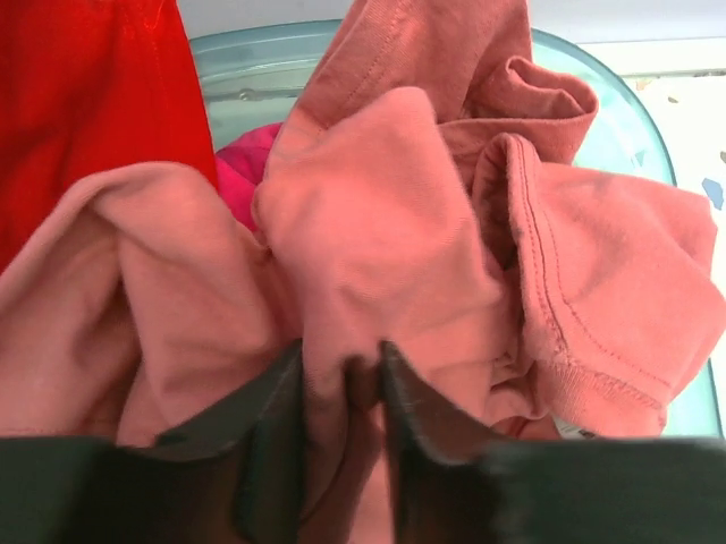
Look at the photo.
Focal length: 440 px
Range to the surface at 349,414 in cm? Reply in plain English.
Its depth is about 12.6 cm.
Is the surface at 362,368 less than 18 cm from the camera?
yes
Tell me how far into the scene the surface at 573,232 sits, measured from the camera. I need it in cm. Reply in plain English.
Depth: 15.0 cm.
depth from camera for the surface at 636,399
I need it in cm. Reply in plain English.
It's about 13.5 cm away.
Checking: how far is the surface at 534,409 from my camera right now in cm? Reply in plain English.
Estimated at 20.4 cm.
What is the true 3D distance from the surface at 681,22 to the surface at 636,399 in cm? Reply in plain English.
Roughly 26.2 cm.
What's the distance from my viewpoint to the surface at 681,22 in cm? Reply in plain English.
Approximately 27.1 cm.
